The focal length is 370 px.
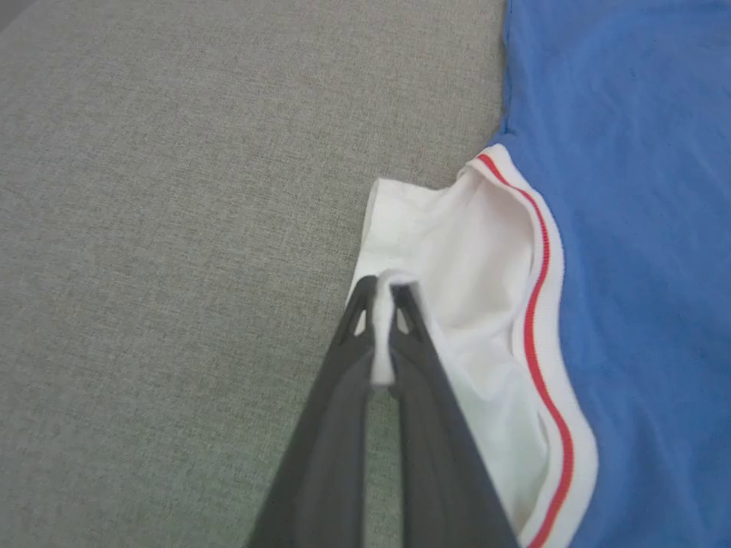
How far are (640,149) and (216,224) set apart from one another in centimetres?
21.0

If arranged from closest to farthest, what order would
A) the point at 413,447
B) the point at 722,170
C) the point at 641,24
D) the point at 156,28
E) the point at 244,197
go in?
the point at 413,447 < the point at 244,197 < the point at 722,170 < the point at 156,28 < the point at 641,24

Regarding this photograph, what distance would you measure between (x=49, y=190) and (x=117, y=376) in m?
0.09

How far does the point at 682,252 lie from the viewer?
0.533 feet

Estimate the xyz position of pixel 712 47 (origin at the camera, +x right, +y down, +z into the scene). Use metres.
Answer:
(0.237, -0.154, 0.233)

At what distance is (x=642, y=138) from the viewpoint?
186 mm

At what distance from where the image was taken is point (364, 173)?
0.17m

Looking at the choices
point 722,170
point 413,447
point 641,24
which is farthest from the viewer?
point 641,24

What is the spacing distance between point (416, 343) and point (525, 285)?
0.231 feet

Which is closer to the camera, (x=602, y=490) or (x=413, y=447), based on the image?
(x=413, y=447)

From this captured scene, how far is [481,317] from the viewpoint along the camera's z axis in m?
0.13

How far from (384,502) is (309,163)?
140mm

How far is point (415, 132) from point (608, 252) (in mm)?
104

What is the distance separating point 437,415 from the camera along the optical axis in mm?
66

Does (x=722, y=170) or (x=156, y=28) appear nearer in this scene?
(x=722, y=170)

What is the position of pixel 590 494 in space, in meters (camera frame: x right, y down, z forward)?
(0.073, 0.072, 0.119)

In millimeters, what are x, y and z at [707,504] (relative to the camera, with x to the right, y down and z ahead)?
(121, 83, 126)

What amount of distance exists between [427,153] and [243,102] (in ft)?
0.31

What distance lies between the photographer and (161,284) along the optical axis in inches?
5.72

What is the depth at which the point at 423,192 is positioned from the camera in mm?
161

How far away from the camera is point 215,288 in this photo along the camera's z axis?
14.6 centimetres

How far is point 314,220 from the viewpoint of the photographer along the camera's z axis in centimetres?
15.8

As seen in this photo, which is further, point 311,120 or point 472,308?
point 311,120
